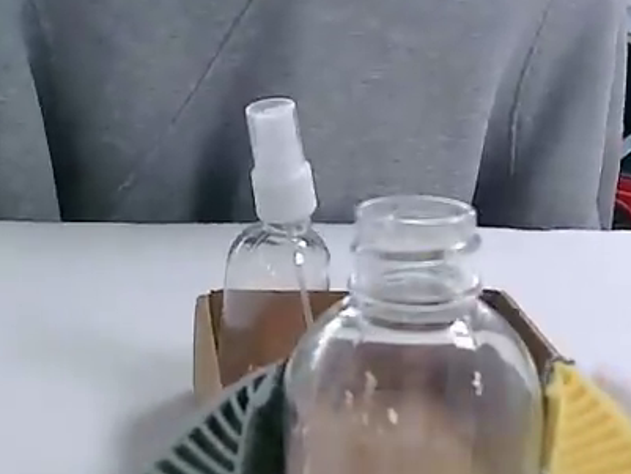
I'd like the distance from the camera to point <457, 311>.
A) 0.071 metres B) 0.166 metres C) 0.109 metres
C)
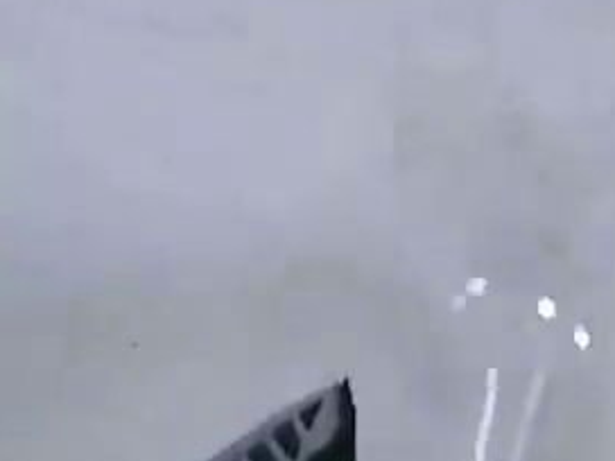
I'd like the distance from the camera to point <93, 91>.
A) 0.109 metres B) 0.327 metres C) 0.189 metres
C)
